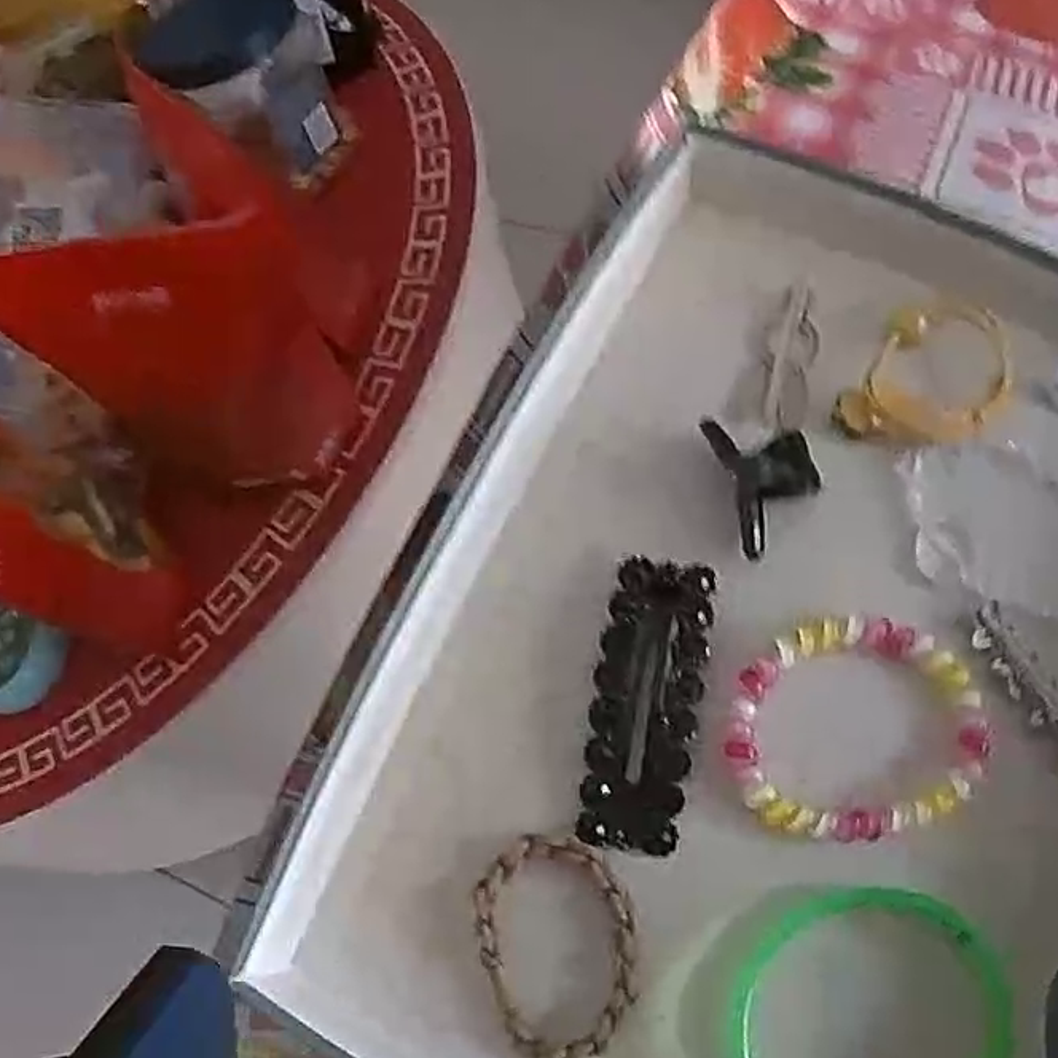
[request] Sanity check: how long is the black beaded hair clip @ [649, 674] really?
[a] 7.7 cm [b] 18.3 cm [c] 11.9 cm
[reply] a
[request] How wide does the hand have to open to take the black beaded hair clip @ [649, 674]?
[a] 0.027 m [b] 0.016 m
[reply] a
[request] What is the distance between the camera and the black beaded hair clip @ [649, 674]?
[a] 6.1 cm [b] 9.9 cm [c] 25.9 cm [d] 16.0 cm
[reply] c
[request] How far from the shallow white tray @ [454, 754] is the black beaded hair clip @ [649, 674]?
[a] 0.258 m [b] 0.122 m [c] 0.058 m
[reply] c
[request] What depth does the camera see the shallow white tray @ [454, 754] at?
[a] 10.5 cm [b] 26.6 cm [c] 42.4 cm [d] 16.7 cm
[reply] b
